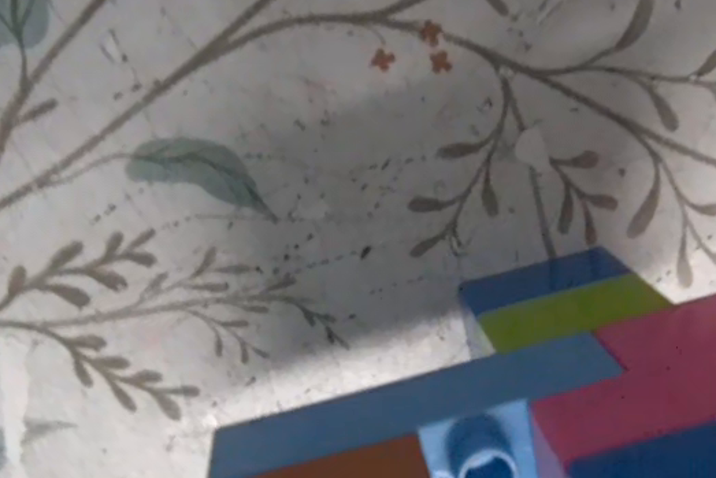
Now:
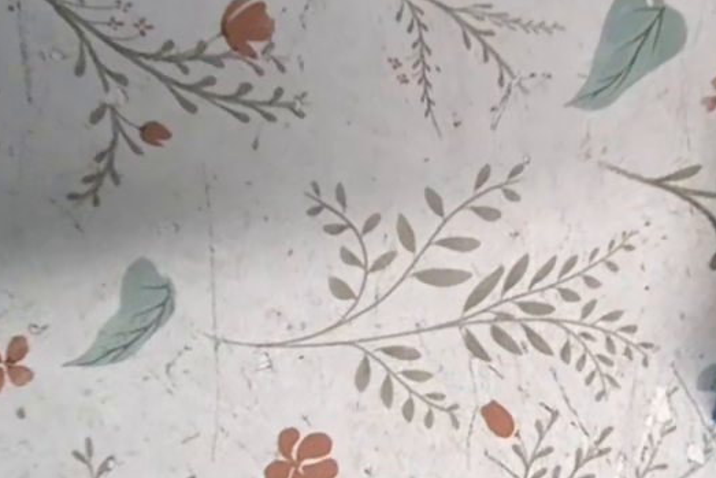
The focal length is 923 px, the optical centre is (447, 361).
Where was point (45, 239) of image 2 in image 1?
out of view
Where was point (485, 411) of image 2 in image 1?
out of view
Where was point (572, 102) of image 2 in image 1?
out of view
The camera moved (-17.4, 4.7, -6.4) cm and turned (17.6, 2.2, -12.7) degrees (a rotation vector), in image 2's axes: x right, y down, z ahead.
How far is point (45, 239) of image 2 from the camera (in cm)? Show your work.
Match in image 1: out of view, so can't triangulate
Depth by eye ~ 20.2 cm
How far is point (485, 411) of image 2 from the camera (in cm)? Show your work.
Match in image 1: out of view, so can't triangulate
Depth by eye ~ 22.1 cm
